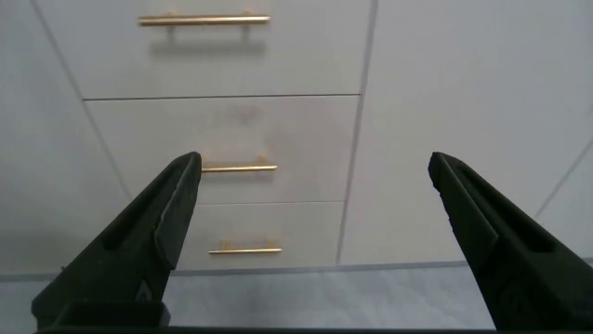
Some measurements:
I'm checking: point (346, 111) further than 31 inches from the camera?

no

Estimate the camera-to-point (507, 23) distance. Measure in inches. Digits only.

15.5

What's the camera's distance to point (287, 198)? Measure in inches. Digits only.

23.5

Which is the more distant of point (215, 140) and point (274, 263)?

point (274, 263)

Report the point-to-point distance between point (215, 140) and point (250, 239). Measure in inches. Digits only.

11.1

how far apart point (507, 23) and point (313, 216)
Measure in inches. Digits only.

17.8

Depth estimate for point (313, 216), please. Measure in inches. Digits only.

25.2

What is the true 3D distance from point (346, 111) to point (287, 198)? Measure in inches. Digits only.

8.5

